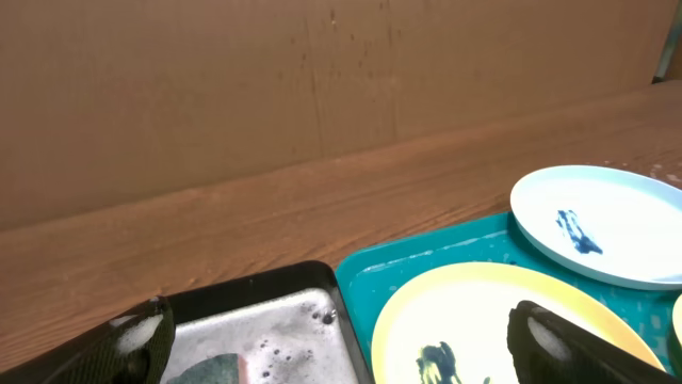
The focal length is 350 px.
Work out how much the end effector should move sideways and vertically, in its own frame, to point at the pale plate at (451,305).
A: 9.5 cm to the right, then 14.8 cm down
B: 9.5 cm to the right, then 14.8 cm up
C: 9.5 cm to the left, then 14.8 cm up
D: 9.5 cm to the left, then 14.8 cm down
A
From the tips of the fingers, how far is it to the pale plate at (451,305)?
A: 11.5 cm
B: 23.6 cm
B
